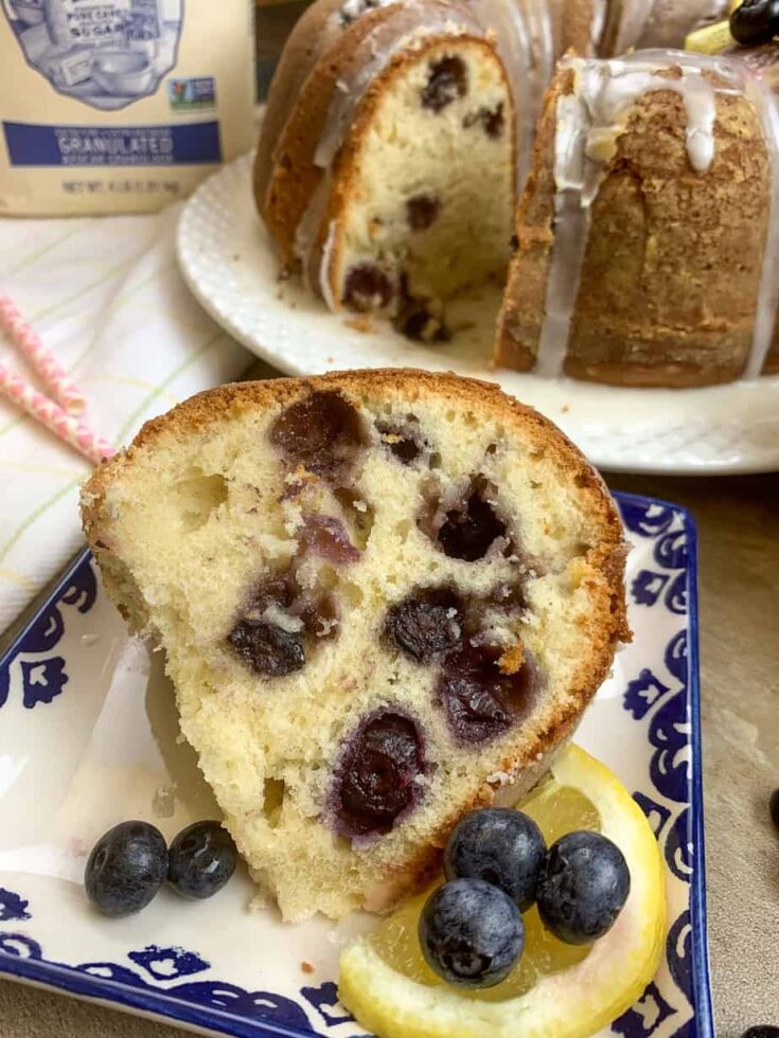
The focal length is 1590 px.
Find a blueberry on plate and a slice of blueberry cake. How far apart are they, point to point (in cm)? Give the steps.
Blueberry on plate: at (471, 933), depth ≈ 22.3 cm
Slice of blueberry cake: at (363, 611), depth ≈ 25.8 cm
Offset across the image ≈ 4.6 cm
Depth offset = 25.8 - 22.3 = 3.5 cm
Distance = sqrt(offset across the image^2 + depth offset^2) = sqrt(4.6^2 + 3.5^2) = 5.8 cm
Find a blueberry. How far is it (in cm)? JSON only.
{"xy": [377, 775], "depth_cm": 24.9}
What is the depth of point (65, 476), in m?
0.331
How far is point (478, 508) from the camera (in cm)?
26.4
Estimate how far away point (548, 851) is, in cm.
23.7
